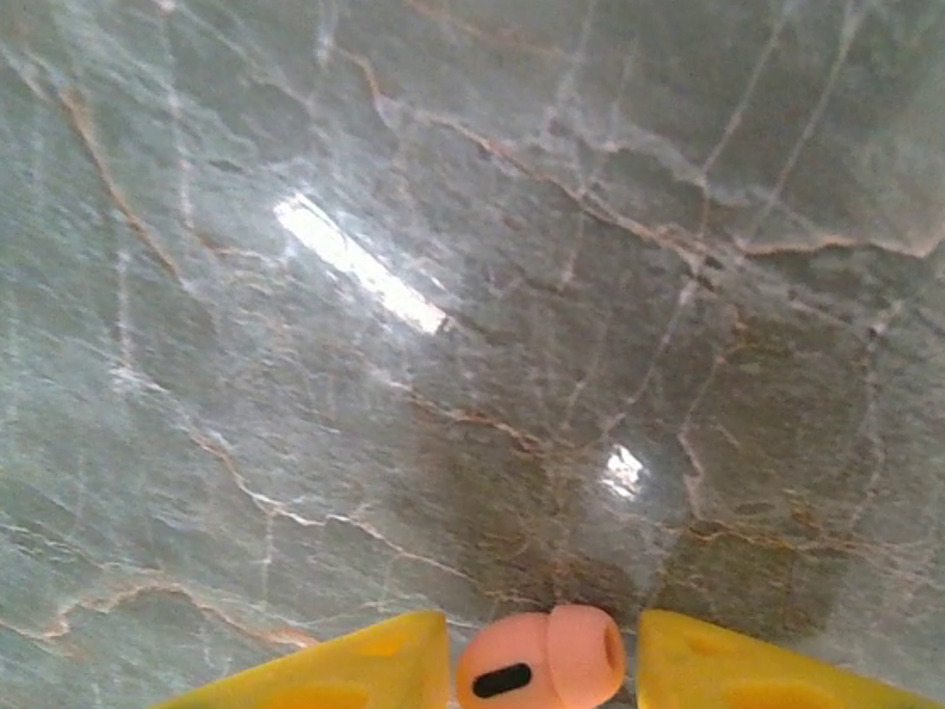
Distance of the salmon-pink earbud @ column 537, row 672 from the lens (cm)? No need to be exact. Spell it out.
nine centimetres
